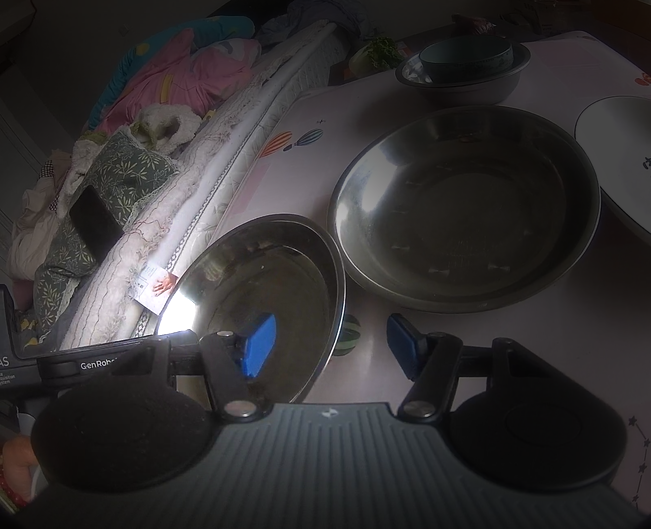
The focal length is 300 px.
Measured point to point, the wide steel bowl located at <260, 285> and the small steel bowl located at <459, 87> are 267 millimeters apart.
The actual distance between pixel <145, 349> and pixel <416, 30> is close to 1957 millimeters.
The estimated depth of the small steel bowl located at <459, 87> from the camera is 248 millimeters.
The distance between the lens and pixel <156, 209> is 390 millimeters.
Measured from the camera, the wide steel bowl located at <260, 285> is 264 millimeters away.
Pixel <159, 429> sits 45 millimeters from the camera.
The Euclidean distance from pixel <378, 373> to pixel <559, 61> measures 463 millimeters.
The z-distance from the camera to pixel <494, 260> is 178 millimeters.
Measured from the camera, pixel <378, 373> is 172 millimeters away.
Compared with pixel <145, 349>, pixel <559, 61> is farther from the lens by 198 millimeters.
